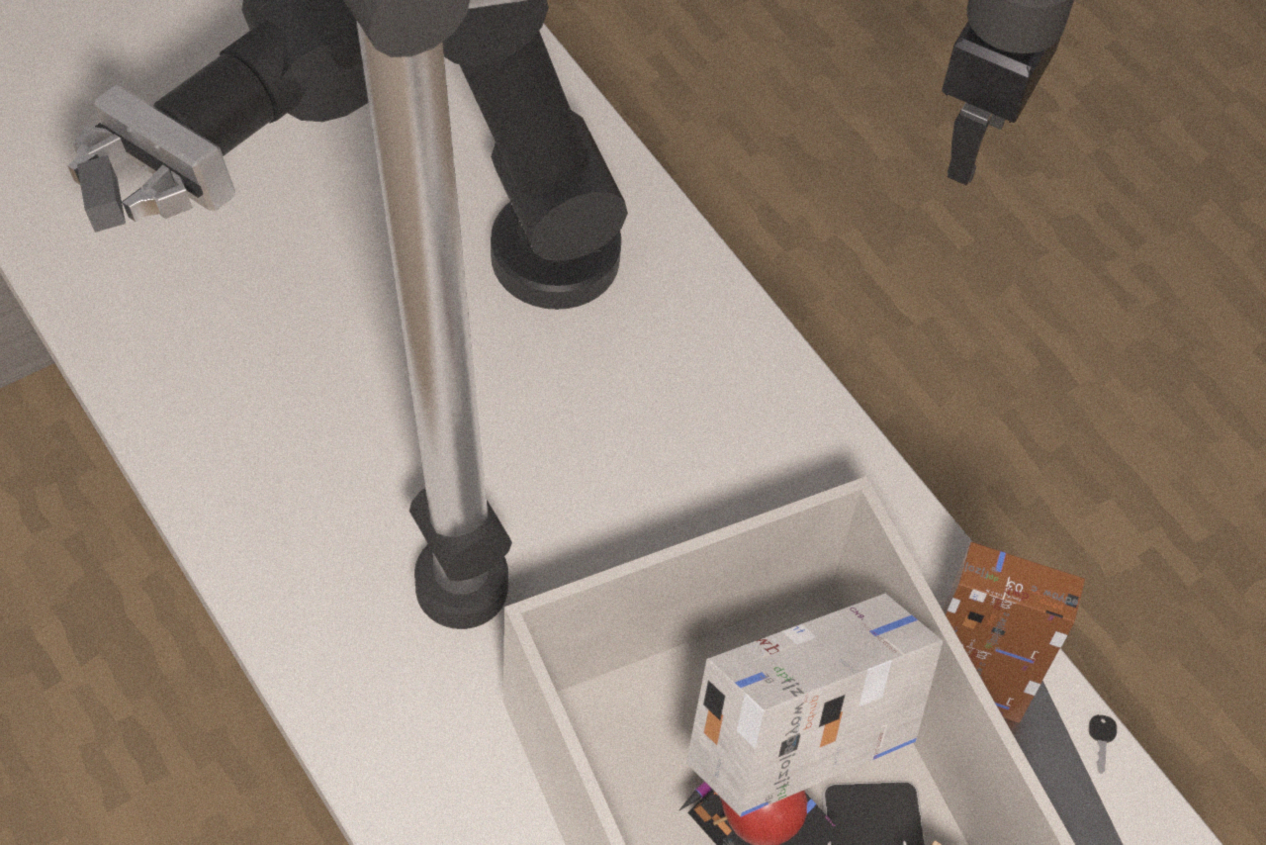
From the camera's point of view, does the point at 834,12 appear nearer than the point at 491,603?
No

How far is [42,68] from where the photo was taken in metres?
1.96

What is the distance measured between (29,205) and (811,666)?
899 mm

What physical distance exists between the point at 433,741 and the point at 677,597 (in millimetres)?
227

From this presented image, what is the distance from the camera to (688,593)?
5.248 feet

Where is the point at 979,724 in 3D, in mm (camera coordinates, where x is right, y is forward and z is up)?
(254, 1502, -221)

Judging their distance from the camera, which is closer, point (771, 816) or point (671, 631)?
point (771, 816)

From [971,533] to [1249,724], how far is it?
15.86 inches

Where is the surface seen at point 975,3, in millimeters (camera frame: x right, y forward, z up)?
(235, 1408, 288)

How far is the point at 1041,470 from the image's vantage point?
8.639 ft

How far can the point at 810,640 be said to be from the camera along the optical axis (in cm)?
143.7

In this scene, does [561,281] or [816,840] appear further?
[561,281]

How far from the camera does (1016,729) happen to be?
1.66m

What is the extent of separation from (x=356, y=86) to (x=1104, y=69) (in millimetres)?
1650

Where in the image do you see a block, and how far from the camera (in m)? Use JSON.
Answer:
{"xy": [101, 194], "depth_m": 1.550}

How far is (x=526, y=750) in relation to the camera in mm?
1615

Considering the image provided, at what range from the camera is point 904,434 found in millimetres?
2649

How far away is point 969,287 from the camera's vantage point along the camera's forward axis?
9.122 feet
